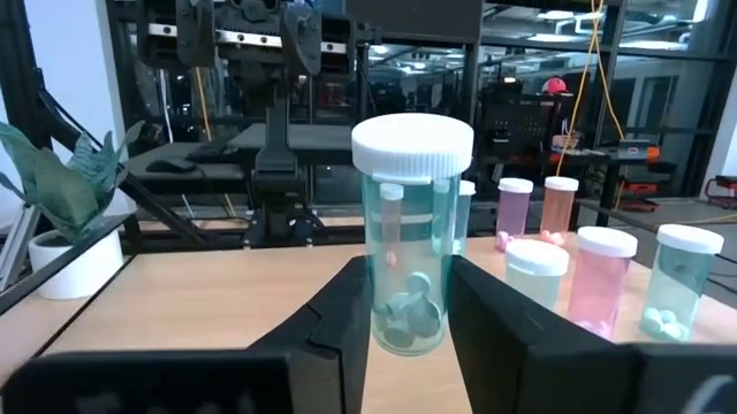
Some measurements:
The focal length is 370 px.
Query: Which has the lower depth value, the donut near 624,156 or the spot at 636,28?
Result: not in frame
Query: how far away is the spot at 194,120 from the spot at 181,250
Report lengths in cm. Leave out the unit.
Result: 305
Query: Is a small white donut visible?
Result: no
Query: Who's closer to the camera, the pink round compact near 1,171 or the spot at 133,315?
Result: pink round compact not visible
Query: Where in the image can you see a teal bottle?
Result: 410,286
